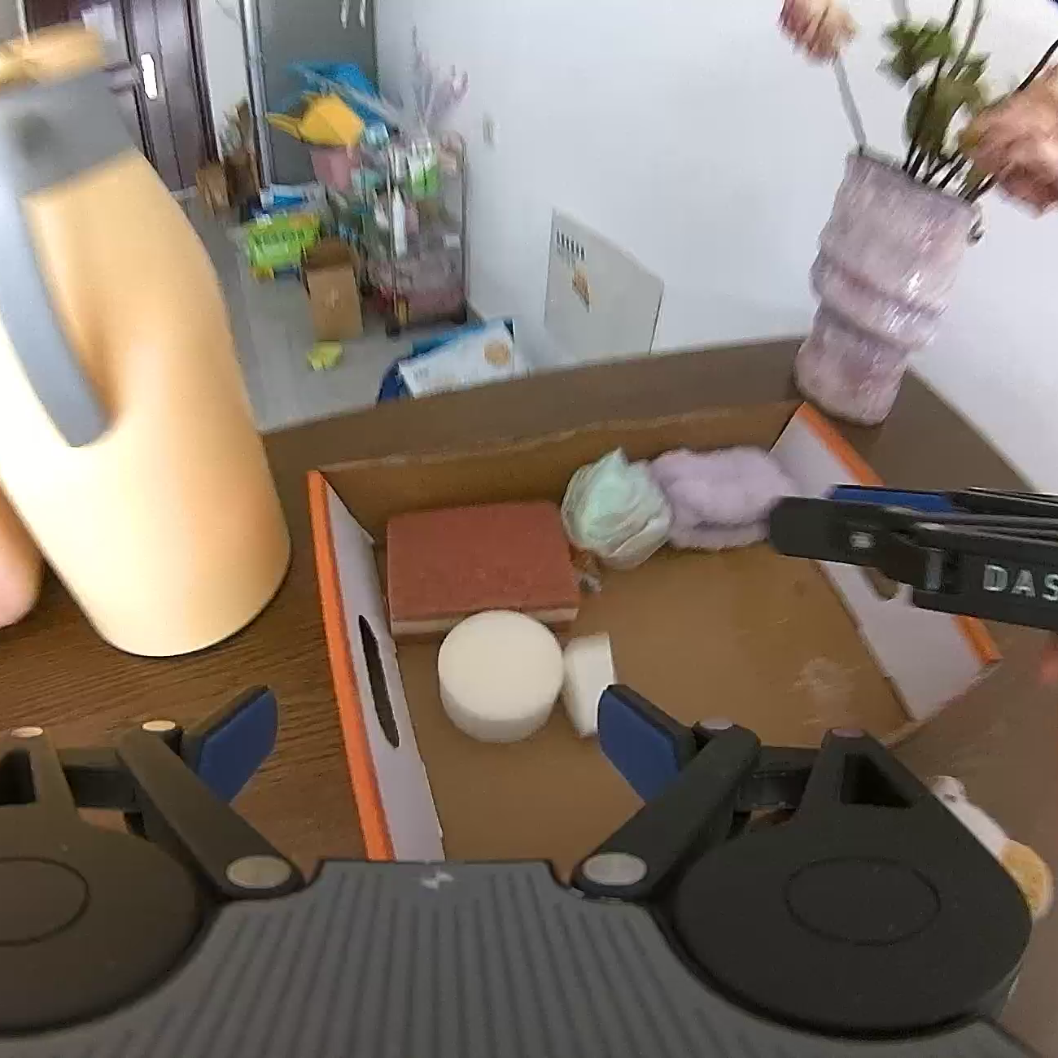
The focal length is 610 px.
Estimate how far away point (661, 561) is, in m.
0.36
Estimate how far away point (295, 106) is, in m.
2.05
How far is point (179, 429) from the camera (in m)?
0.24
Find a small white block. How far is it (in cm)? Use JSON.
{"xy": [586, 675], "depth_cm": 27.5}
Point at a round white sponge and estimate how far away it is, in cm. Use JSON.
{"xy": [498, 684], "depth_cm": 27.6}
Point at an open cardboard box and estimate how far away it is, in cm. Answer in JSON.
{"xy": [355, 651], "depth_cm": 25.5}
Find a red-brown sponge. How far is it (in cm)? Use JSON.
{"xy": [481, 561], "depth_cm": 32.4}
